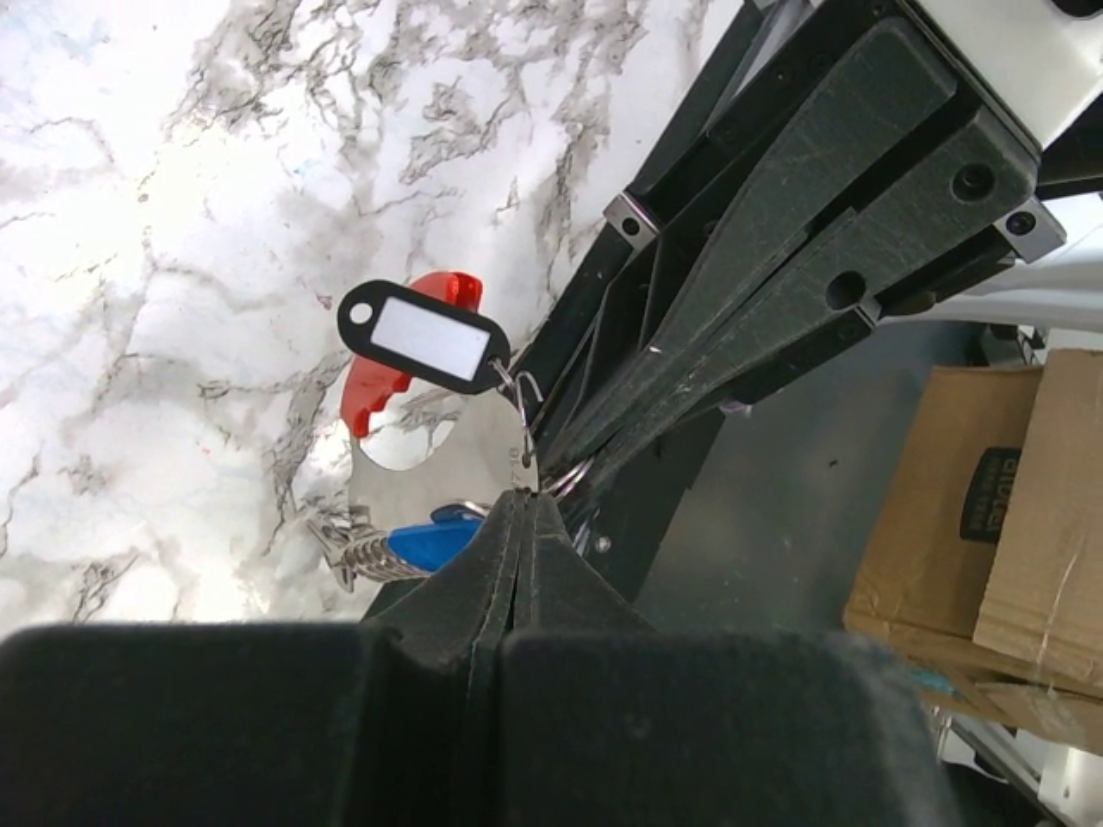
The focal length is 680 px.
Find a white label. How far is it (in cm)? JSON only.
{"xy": [419, 336], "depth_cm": 19.0}
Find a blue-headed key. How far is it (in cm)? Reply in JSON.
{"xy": [431, 545], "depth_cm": 18.6}
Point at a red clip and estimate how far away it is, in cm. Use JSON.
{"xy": [383, 383], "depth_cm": 25.3}
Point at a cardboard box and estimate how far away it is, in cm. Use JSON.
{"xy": [1010, 517], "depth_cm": 49.5}
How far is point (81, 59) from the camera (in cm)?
28.1
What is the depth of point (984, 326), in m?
0.713
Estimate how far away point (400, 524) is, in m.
0.217
